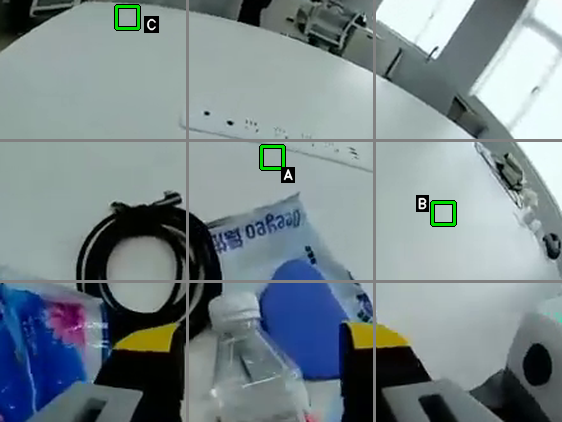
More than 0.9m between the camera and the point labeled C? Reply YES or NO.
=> NO.
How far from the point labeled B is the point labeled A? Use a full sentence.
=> distance from the point labeled A to the point labeled B is roughly 0.342m
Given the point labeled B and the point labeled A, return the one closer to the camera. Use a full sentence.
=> Looking at the point labeled B and the point labeled A, the camera sits closer to the point labeled A.
